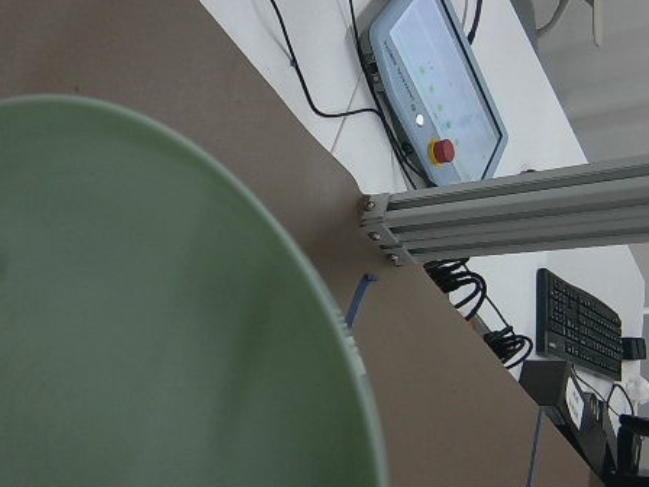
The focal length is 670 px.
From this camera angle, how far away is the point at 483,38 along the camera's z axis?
1.06 meters

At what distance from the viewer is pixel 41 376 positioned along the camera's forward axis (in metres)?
0.21

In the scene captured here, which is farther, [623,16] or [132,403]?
[623,16]

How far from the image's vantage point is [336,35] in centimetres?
75.1

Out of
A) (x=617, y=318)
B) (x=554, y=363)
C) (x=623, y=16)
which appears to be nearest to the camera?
(x=554, y=363)

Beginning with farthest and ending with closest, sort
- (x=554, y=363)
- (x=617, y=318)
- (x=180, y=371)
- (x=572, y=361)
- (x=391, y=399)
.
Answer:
1. (x=617, y=318)
2. (x=572, y=361)
3. (x=554, y=363)
4. (x=391, y=399)
5. (x=180, y=371)

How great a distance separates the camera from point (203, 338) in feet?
0.65

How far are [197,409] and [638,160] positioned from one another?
0.36m

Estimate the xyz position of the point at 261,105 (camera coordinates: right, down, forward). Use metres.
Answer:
(-0.045, -0.100, 0.484)

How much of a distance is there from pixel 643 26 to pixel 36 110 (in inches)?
107.42

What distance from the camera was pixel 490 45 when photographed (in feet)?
3.54

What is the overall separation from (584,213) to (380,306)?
192 millimetres

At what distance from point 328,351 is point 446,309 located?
1.692 ft

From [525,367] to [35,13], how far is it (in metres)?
0.92

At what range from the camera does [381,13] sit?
781 mm

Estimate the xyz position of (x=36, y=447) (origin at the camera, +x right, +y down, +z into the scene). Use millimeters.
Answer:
(-87, 62, 206)

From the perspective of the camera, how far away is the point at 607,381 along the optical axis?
141.2 centimetres

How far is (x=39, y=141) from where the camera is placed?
18.4cm

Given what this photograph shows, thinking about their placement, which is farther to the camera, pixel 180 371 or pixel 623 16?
pixel 623 16

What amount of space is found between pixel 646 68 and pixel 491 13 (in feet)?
5.66

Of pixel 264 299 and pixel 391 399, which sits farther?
pixel 391 399

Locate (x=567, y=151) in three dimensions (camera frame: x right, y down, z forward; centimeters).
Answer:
(48.6, -18.4, 134.3)

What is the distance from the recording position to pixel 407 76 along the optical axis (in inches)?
31.91
